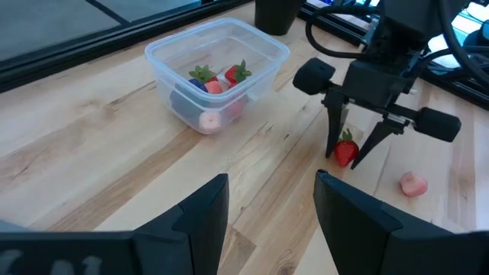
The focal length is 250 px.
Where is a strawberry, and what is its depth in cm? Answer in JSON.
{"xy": [347, 150], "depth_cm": 32.6}
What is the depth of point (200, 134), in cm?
32.7
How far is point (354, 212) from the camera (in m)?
0.071
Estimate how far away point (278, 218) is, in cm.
27.3
